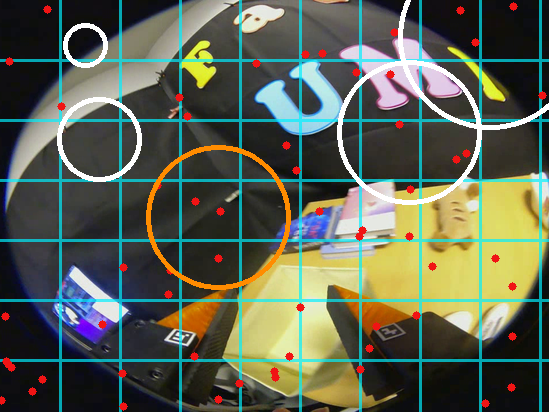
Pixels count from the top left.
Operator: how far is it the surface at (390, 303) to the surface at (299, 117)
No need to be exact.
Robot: The straight-line distance between the surface at (390, 303) and the surface at (299, 117) is 76 cm.
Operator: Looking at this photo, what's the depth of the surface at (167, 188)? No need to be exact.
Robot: The distance from the camera to the surface at (167, 188) is 88 cm.
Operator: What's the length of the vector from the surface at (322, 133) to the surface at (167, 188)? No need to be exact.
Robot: Measured point to point, the surface at (322, 133) and the surface at (167, 188) are 81 cm apart.
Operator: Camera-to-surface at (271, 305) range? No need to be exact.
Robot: The distance from the camera to the surface at (271, 305) comes out to 34 cm.
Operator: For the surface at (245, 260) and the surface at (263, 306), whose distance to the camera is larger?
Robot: Comparing the surface at (245, 260) with the surface at (263, 306), the object at greater depth is the surface at (245, 260).
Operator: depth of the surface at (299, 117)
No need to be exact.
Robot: The surface at (299, 117) is at a depth of 67 cm.
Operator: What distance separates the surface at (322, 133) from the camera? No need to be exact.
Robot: The surface at (322, 133) has a depth from the camera of 68 cm.
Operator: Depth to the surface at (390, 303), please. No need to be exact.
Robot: The depth at the surface at (390, 303) is 29 cm.
